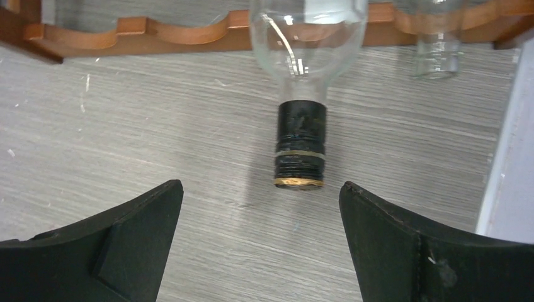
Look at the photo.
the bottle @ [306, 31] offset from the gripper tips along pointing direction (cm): 6.8
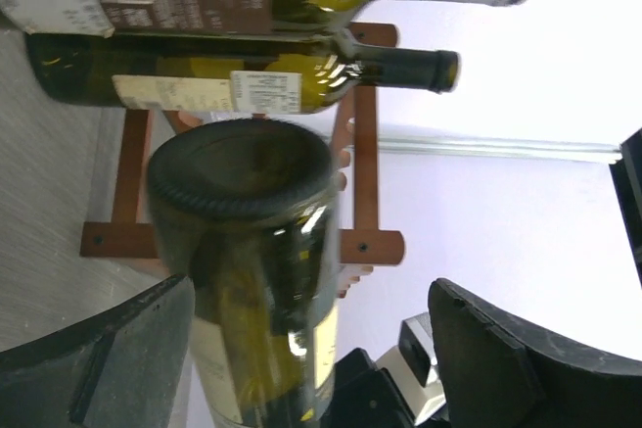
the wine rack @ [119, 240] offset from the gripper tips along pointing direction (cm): 14.0
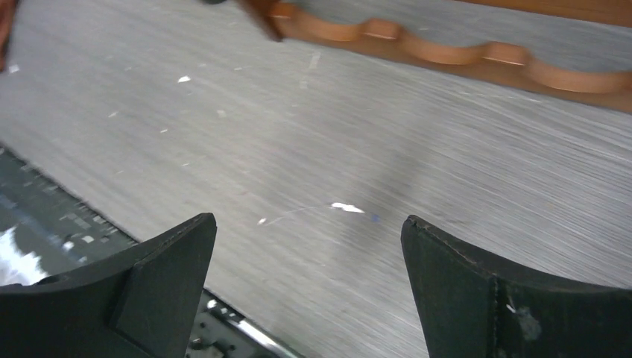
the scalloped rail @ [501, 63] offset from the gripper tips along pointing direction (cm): 14.0
